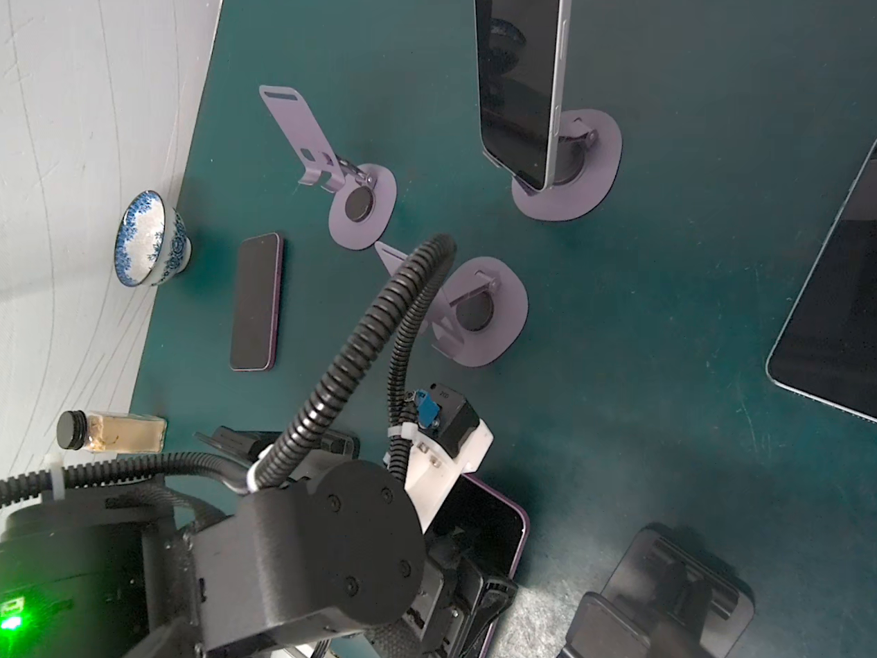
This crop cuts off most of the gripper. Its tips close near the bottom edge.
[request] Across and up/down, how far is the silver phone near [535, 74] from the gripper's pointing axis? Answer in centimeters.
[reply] Right: 6.8 centimeters and up: 11.8 centimeters.
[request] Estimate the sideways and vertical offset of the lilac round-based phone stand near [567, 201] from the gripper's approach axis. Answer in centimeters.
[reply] Right: 11.9 centimeters and up: 4.6 centimeters.
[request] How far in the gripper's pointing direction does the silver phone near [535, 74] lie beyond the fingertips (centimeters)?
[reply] 25.2 centimeters.
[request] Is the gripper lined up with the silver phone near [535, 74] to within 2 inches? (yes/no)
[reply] No.
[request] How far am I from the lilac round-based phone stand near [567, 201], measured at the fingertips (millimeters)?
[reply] 349 millimeters.
